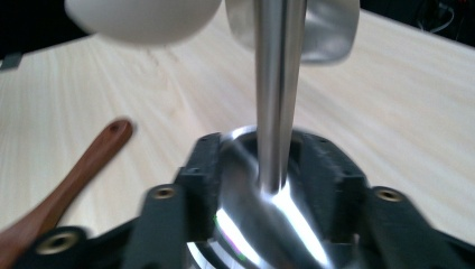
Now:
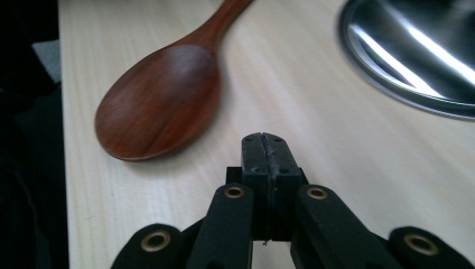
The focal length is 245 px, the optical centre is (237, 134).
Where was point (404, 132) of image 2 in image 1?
out of view
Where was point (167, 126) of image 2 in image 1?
out of view
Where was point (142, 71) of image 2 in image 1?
out of view
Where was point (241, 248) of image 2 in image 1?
on the gripper
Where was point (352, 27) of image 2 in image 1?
hidden
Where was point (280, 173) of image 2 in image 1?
on the gripper
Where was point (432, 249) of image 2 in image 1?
on the gripper
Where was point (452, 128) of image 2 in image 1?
out of view
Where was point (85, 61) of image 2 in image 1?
out of view
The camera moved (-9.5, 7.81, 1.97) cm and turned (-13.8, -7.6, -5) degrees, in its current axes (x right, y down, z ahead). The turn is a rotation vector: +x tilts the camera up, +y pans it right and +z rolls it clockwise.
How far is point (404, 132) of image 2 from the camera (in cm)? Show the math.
In image 1: out of view, so can't triangulate
Estimated depth ~ 13.4 cm
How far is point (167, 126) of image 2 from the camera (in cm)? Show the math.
In image 1: out of view, so can't triangulate
Estimated depth ~ 14.1 cm
